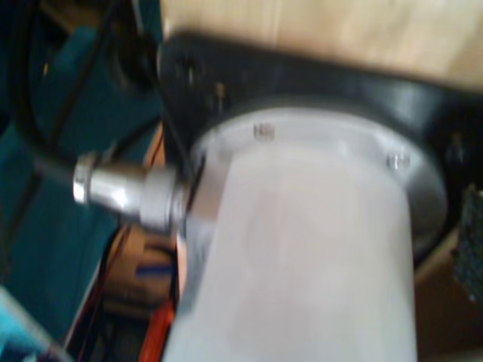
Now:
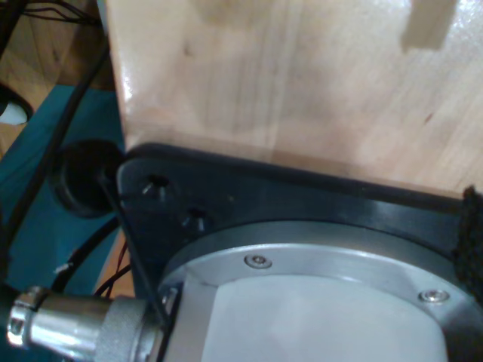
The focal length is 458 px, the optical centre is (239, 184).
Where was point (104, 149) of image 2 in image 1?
[146, 39]
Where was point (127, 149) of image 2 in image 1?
[165, 36]
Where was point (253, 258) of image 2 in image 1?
[261, 130]
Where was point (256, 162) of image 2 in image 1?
[264, 47]
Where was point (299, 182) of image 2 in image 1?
[296, 62]
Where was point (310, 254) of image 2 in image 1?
[304, 125]
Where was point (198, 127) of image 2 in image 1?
[221, 15]
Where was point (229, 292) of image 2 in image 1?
[241, 158]
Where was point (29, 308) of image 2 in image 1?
[89, 164]
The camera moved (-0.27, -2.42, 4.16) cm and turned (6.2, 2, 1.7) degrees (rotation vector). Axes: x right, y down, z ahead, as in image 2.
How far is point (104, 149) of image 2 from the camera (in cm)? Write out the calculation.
In image 1: (146, 39)
Lens distortion: small
Corrected for the turn = (146, 39) rotated by (-6.2, -2, -1.7) degrees = (129, 94)
Parallax in y = 94 - 149 = -55 px
Pixels from centre = 94 - 184 = -90 px
Depth = (focal length × move down - pixels from centre × move ahead) / parallax = (458 × (-2.42) - (-90) × 4.16) / (-55) = (-1108.36 - (-374.4)) / (-55) = -733.96 / (-55) = 13.3 cm
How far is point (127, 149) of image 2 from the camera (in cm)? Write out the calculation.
In image 1: (165, 36)
Lens distortion: small
Corrected for the turn = (165, 36) rotated by (-6.2, -2, -1.7) degrees = (147, 91)
Parallax in y = 91 - 149 = -58 px
Pixels from centre = 91 - 184 = -93 px
Depth = (focal length × move down - pixels from centre × move ahead) / parallax = (458 × (-2.42) - (-93) × 4.16) / (-58) = (-1108.36 - (-386.88)) / (-58) = -721.48 / (-58) = 12.4 cm
